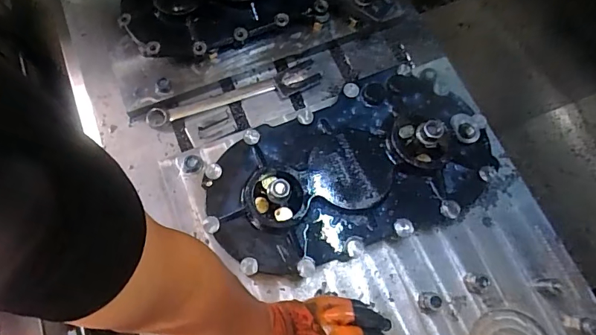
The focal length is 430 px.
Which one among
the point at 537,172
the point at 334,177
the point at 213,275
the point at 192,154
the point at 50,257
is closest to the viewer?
the point at 50,257

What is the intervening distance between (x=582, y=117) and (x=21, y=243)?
1308 mm

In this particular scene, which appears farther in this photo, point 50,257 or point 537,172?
point 537,172

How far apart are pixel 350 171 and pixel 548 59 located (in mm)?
833

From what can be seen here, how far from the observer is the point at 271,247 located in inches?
22.85

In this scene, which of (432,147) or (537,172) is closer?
(432,147)

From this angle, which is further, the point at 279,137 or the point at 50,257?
the point at 279,137

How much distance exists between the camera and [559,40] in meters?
1.169

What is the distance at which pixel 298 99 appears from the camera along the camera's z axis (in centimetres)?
71.9

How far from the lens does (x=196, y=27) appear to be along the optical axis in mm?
674

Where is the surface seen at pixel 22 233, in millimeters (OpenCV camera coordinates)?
(-133, 32, 195)

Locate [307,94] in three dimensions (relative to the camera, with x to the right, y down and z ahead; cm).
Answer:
(1.3, -12.3, 72.2)

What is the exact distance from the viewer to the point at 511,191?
688 millimetres

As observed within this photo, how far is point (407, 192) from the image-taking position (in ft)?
2.051

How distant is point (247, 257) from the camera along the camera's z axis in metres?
0.581

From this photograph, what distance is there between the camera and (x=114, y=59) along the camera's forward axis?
2.279 feet

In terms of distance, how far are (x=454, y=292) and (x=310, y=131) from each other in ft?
0.984

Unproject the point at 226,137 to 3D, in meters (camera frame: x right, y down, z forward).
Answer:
(-0.114, -0.048, 0.669)

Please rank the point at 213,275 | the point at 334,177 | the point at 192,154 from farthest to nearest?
the point at 192,154 → the point at 334,177 → the point at 213,275

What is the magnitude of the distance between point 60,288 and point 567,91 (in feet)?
4.143

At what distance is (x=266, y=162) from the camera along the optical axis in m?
0.612

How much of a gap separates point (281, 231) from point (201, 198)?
0.145 metres

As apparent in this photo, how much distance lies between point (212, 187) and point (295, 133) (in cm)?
14.2
